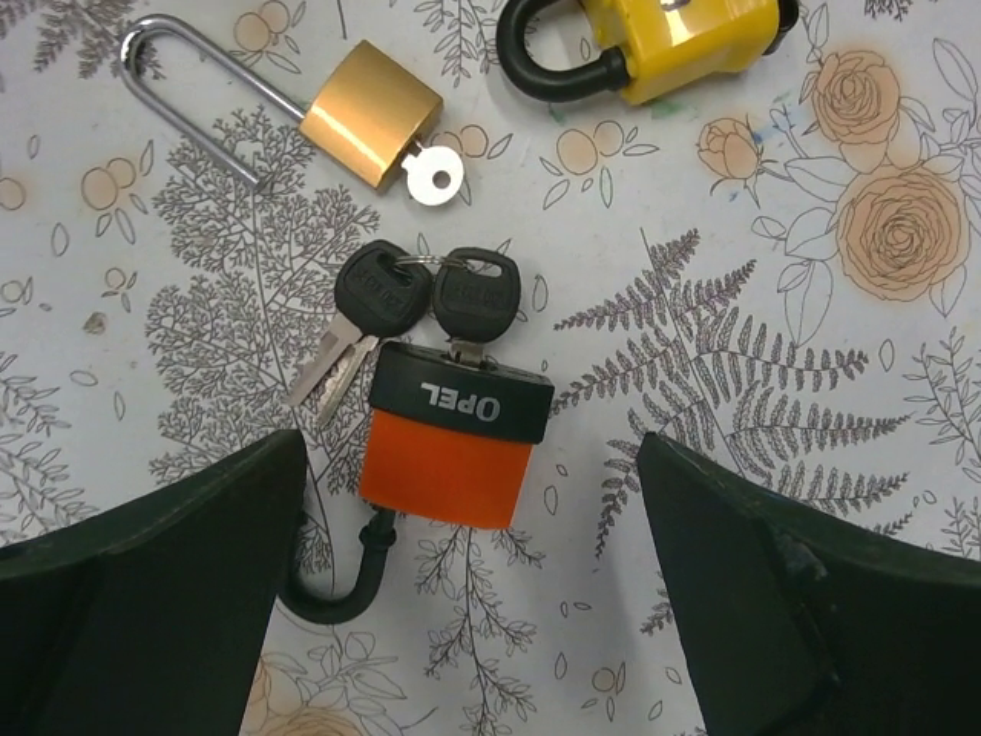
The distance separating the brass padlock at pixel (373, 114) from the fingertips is 8.8 cm.
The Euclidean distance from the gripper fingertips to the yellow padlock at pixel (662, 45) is 10.7 cm.
